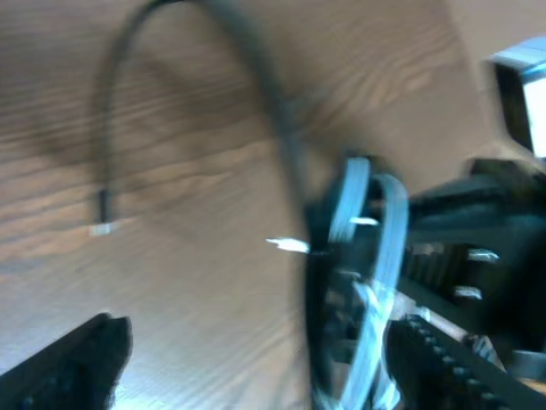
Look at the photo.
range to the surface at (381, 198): 17.9 cm
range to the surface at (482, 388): 6.4 cm
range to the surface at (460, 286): 17.0 cm
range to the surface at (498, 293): 16.4 cm
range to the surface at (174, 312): 31.0 cm
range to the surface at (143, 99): 32.0 cm
